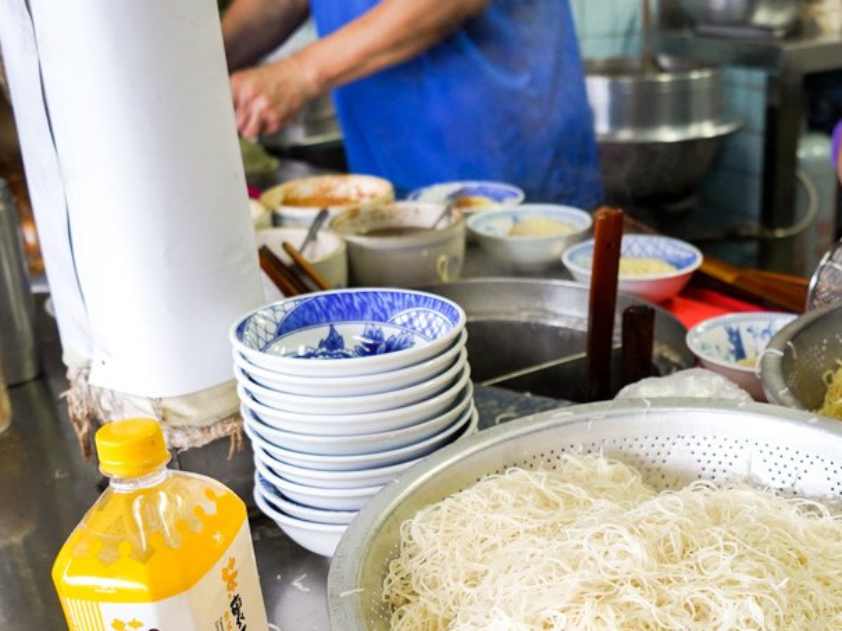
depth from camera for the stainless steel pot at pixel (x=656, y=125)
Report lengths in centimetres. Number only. 269.8
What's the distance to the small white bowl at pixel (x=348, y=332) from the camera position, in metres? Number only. 1.019
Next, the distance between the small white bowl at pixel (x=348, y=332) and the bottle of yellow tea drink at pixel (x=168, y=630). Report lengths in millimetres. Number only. 335
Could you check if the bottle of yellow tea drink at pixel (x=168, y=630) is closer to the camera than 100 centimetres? yes
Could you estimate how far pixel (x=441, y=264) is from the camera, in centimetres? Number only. 142.7
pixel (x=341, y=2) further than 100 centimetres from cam yes
